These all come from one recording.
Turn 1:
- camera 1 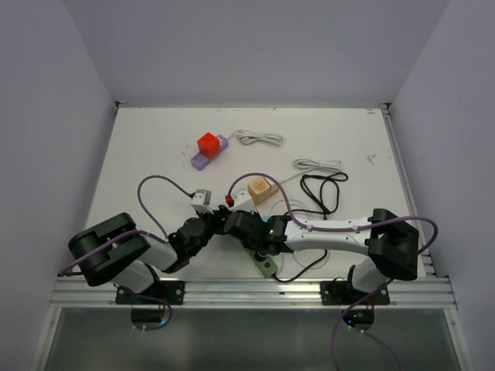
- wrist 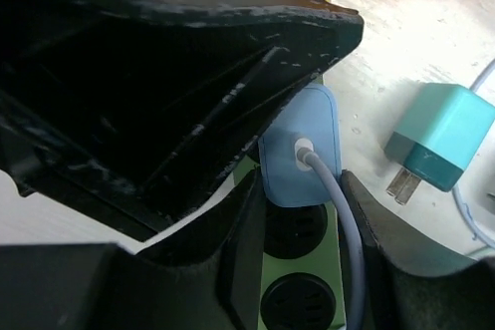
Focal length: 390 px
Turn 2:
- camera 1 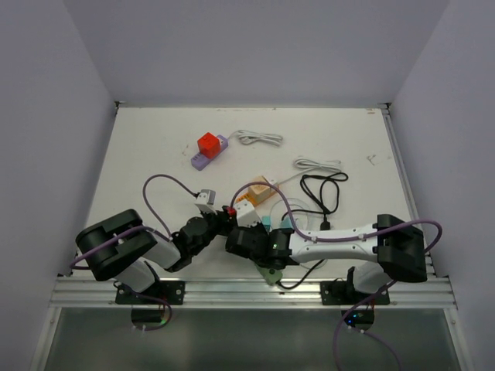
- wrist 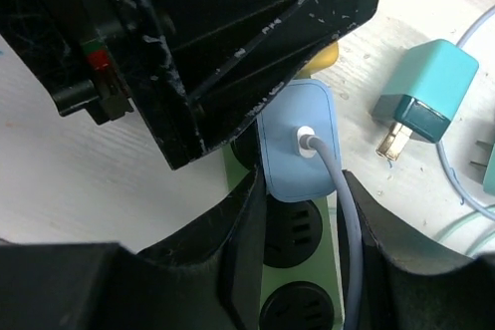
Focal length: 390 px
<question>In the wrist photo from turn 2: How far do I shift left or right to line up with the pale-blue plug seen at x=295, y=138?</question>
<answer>2mm to the left</answer>
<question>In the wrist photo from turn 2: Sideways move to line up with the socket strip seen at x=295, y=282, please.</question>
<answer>3mm to the left</answer>
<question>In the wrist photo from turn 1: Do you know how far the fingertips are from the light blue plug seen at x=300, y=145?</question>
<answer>22mm</answer>
